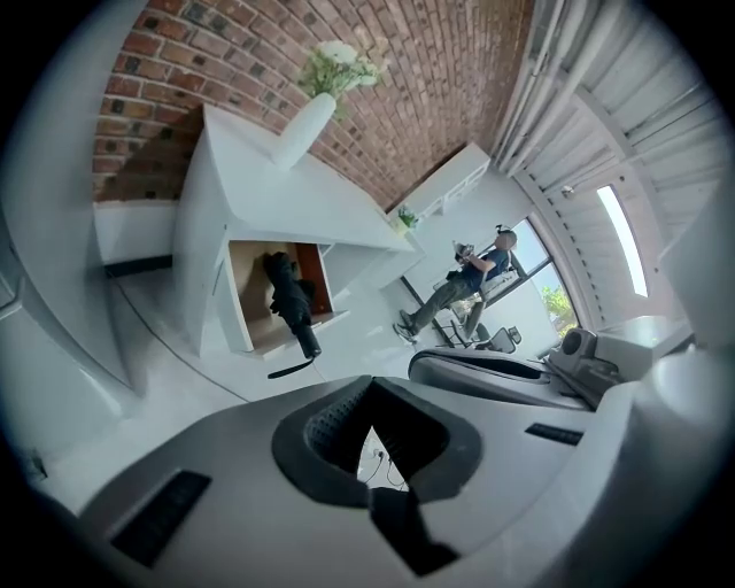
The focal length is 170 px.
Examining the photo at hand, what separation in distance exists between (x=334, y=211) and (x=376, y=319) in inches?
55.31

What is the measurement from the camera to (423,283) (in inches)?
117.51

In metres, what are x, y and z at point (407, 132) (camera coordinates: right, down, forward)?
(0.258, -1.081, 0.910)

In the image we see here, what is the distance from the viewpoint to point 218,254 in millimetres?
252

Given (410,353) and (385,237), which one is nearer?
(385,237)

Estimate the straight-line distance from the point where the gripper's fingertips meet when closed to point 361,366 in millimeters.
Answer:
1239

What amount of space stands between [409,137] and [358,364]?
5.551 ft

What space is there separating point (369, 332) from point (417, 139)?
1.64 meters

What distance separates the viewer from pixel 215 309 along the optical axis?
1.217 feet

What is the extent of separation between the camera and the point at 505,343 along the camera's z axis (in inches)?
97.29

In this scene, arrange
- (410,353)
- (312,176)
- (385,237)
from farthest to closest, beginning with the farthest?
(410,353) → (385,237) → (312,176)

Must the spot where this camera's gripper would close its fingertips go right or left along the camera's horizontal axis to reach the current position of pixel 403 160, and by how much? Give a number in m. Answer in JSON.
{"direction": "right", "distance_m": 0.273}

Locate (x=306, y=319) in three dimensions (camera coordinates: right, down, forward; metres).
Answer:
(-0.129, 0.057, 0.342)

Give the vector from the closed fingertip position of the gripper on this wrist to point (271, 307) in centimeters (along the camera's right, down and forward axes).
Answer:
(-23.6, -1.9, 26.5)

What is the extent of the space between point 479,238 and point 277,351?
3.15 m

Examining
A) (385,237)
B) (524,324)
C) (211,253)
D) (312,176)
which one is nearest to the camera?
(211,253)

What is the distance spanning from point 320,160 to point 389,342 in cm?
160.7

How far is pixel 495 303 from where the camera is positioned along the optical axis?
291.3cm

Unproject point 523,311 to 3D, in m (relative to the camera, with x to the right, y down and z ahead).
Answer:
(2.996, 0.378, 2.709)

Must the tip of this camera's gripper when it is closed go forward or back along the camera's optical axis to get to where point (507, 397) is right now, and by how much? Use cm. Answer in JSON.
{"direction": "back", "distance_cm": 4.9}

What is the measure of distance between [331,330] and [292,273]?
861 mm

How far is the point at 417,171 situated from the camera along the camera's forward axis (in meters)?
1.47

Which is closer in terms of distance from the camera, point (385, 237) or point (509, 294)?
point (385, 237)

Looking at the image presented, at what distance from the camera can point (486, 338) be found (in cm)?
257.9

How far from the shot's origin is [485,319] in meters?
3.05

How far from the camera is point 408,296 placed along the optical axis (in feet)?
9.59
